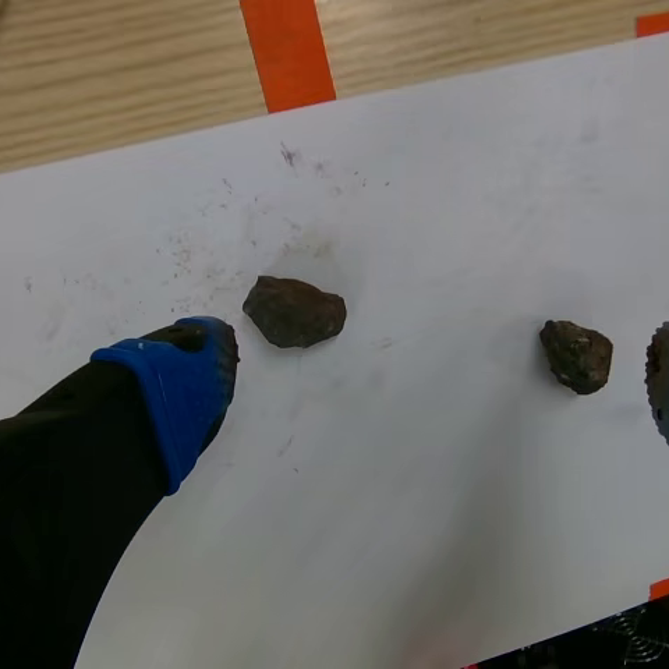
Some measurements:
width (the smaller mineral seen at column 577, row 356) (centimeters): 2.0
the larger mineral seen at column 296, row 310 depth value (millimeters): 155
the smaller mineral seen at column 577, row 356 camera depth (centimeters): 17.1
